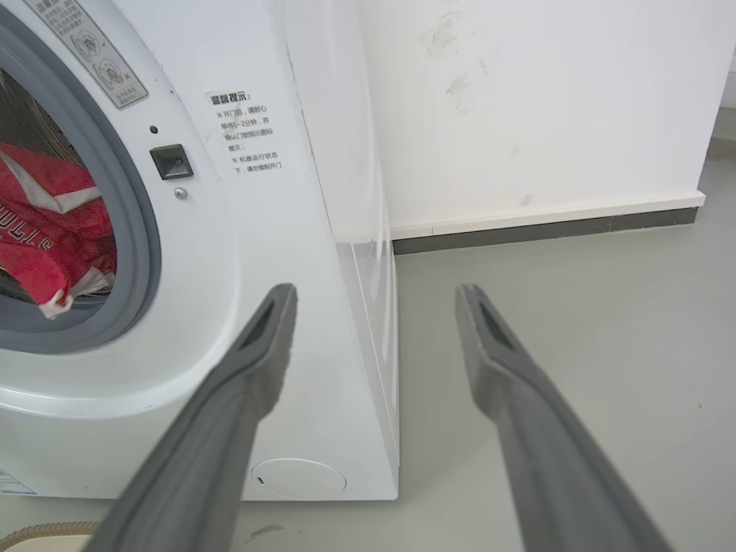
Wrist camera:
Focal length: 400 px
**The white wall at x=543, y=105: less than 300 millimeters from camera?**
No.

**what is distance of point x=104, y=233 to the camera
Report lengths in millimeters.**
391 millimeters.

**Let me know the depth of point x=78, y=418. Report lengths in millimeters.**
427 millimeters.

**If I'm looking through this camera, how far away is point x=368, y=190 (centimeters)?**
50.9 centimeters.

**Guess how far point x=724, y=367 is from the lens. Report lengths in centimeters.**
59.9 centimeters.

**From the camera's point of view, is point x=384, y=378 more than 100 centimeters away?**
No.

